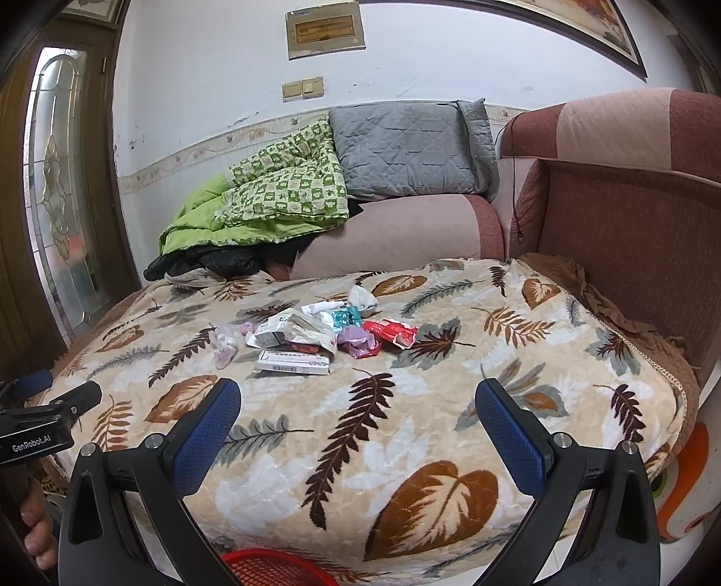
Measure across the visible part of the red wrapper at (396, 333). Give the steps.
Actual span ≈ 9.1 cm
Opposite edges: (364, 322), (415, 340)
Span in the image = √((415 - 364)² + (340 - 322)²) = 54 px
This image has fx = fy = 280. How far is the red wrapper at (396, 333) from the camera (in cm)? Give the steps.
Depth = focal length × actual span / span in the image = 280 × 9.1 / 54 = 47.2 cm
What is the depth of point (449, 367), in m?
0.39
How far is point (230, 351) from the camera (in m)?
0.48
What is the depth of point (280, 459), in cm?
27.0
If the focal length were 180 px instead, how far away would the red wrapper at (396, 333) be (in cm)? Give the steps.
Depth = focal length × actual span / span in the image = 180 × 9.1 / 54 = 30.3 cm
